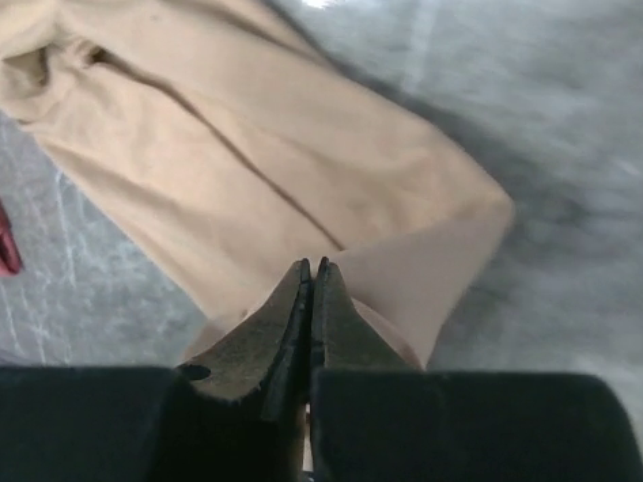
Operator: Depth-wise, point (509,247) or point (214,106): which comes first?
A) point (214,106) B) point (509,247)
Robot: B
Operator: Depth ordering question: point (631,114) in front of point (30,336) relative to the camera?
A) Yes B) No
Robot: A
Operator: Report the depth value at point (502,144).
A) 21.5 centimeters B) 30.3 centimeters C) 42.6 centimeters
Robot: A
